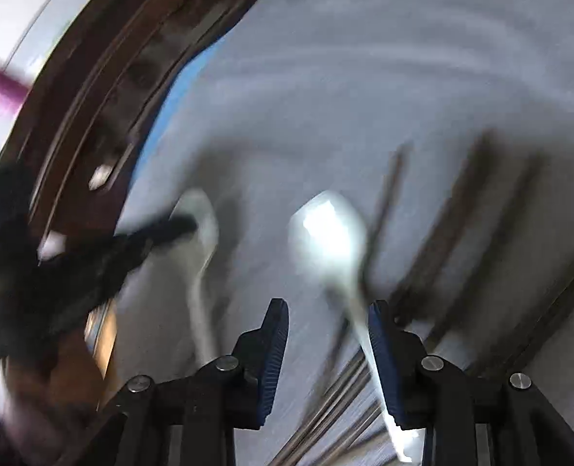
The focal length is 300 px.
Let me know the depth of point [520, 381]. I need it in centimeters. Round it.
6 cm
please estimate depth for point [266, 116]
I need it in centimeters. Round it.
24 cm
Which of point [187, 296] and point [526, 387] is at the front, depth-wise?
point [526, 387]
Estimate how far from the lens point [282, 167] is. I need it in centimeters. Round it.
21 cm
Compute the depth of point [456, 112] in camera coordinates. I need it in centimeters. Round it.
14 cm
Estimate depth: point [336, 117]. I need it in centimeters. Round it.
19 cm
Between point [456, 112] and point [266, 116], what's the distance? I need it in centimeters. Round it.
15 cm
